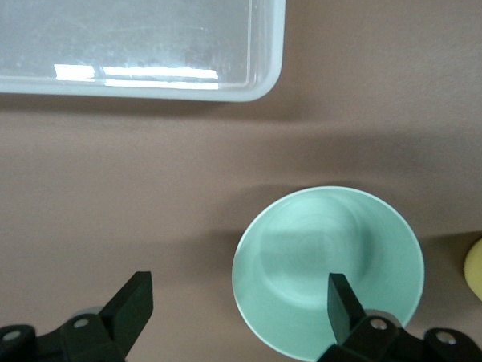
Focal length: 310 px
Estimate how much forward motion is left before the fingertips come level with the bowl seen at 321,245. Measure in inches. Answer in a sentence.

Along the tool axis, the bowl seen at 321,245 sits beyond the tool tip by 2.8 in.

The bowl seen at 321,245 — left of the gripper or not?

no

